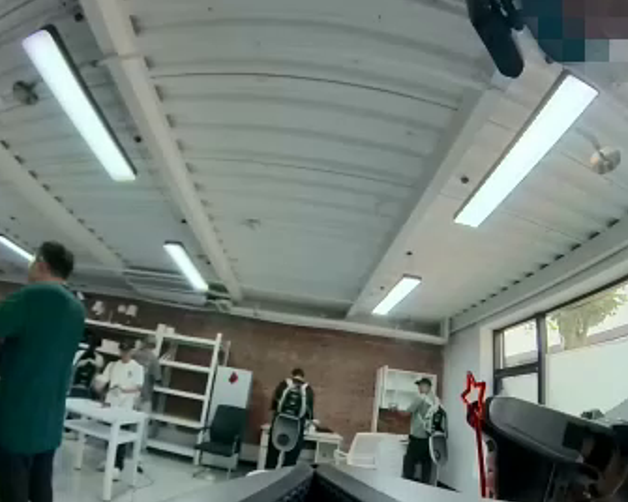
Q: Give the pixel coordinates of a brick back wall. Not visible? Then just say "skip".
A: x=342, y=358
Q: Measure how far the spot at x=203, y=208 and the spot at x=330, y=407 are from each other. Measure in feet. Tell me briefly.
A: roughly 11.1 ft
